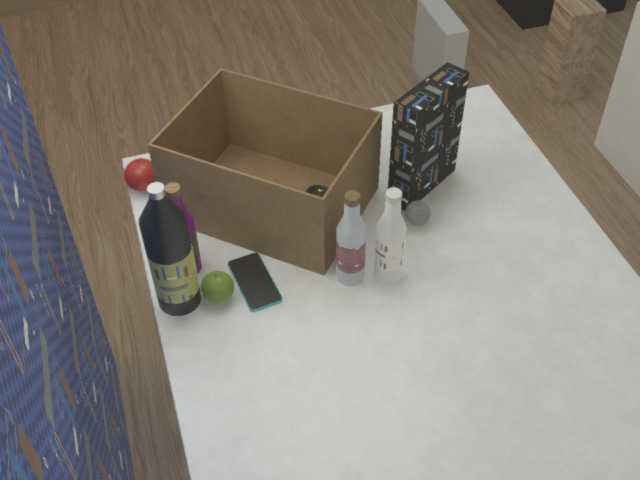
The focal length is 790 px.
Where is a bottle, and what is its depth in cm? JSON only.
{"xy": [169, 253], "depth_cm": 147.2}
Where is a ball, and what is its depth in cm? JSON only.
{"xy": [418, 213], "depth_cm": 173.2}
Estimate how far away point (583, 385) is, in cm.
148.1
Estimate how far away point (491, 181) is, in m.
1.872
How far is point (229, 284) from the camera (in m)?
1.595
